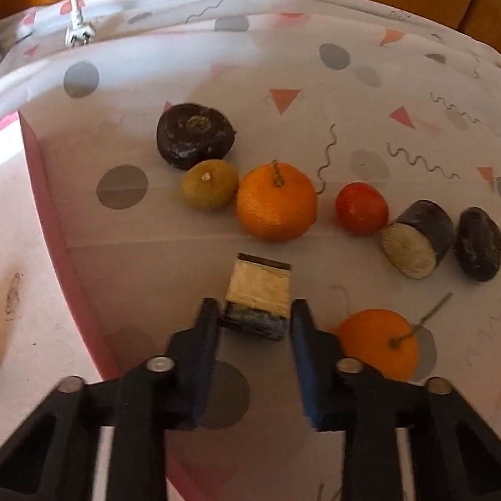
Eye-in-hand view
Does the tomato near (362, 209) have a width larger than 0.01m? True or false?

true

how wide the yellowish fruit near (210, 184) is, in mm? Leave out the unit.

29

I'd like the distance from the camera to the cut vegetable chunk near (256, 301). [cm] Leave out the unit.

11.2

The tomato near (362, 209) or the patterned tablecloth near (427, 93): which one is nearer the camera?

tomato

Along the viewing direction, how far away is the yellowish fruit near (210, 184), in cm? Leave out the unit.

14.5

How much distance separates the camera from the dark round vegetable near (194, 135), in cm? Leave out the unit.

15.8

